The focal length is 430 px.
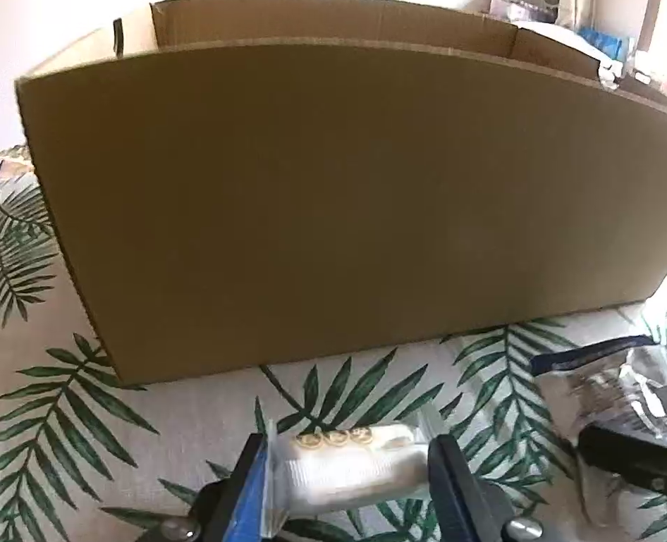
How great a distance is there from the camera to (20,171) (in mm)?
302

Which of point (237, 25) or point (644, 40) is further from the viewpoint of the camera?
point (644, 40)

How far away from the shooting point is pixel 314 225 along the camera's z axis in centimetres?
12.7

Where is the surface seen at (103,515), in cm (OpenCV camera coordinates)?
(-7.9, 7.8, 11.3)

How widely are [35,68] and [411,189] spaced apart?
11.3cm

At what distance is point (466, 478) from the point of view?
0.088 m

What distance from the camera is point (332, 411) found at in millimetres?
155

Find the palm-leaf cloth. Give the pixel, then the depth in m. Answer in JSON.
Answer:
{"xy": [27, 429], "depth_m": 0.133}

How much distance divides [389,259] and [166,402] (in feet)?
0.324

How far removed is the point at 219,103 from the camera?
9.5 cm

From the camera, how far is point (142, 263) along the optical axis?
11.9cm

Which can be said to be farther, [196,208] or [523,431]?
[523,431]

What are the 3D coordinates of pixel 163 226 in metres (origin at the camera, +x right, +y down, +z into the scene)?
(-0.047, -0.013, 0.113)

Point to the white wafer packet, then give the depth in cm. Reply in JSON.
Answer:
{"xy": [348, 474], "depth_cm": 10.7}

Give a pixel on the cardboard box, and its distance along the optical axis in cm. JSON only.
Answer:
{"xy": [359, 198], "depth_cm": 12.4}

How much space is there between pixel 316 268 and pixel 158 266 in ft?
0.164

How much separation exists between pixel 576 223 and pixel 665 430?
0.096m

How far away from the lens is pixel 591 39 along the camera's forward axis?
1.469 metres

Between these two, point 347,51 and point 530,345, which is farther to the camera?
point 530,345

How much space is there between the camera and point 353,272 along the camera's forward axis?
145mm
